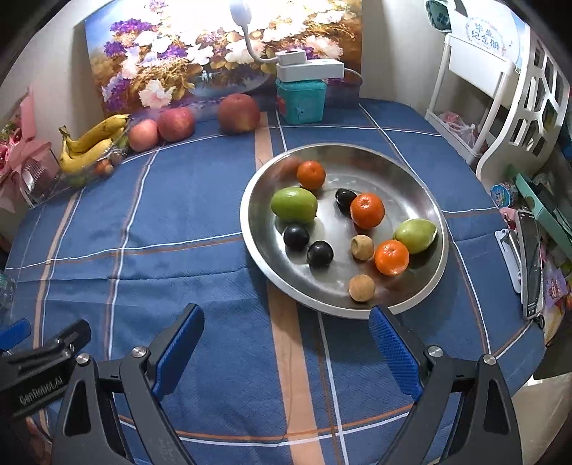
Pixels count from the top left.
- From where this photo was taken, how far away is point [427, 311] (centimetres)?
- 18.6 cm
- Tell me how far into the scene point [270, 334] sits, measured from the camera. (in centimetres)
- 18.4 cm
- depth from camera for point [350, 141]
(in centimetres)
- 33.0 cm
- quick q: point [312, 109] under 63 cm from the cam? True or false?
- true
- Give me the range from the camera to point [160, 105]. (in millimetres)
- 339 mm
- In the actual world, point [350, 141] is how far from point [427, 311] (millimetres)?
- 286 mm
